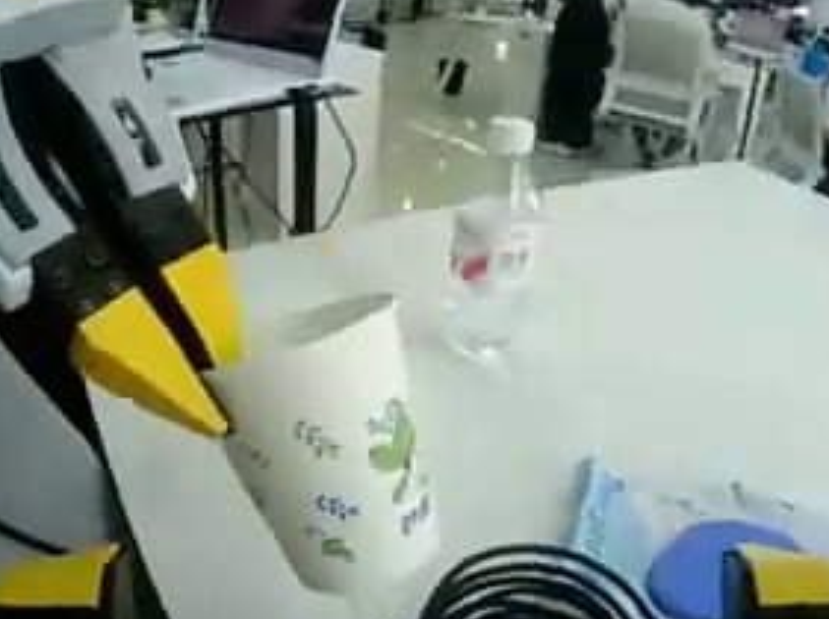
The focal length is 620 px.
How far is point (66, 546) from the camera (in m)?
0.246
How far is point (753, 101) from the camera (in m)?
3.176
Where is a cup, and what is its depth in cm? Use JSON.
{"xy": [328, 440], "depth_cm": 16.4}
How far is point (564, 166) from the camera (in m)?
3.406
